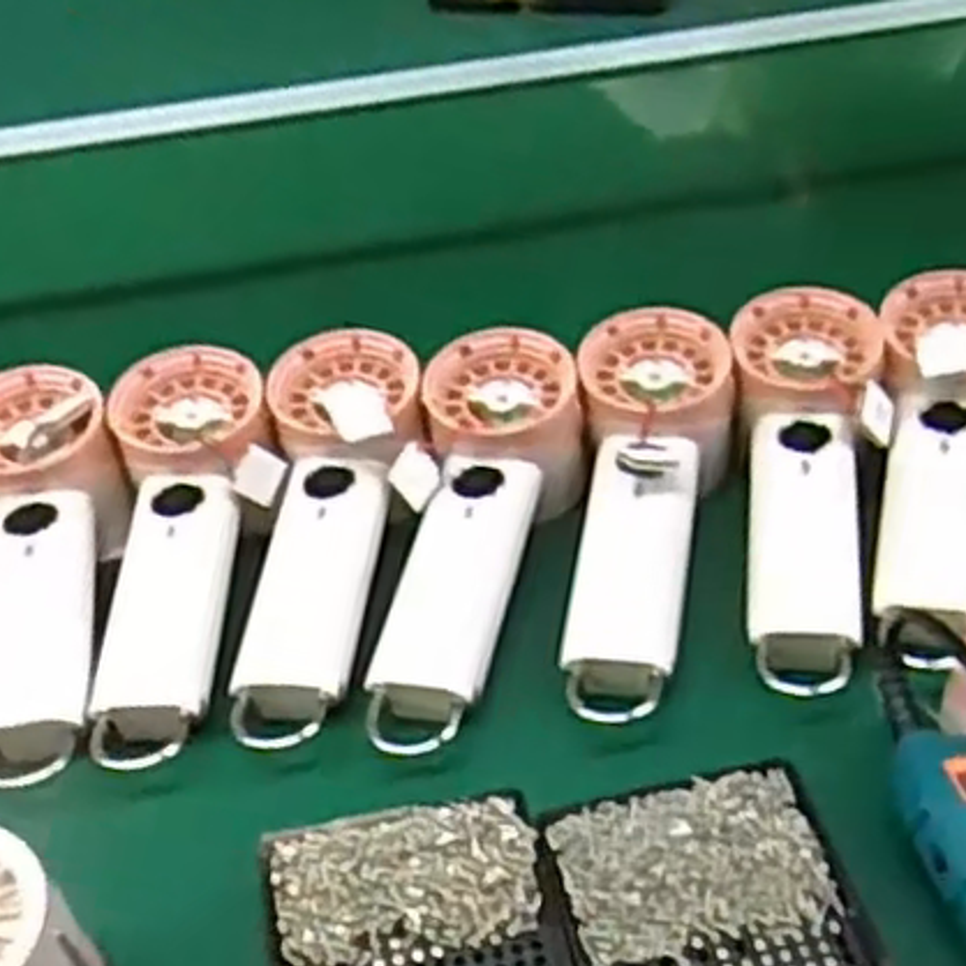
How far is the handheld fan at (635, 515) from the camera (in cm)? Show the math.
Edge pixels: (657, 305), (633, 722)
Physical size ≈ 16.4 cm
Size in pixels = sqrt((657 - 633)^2 + (722 - 305)^2) = 418 px
Focal length ≈ 1420 px
Depth = focal length * physical size / size in pixels = 1420 * 16.4 / 418 = 55.7 cm
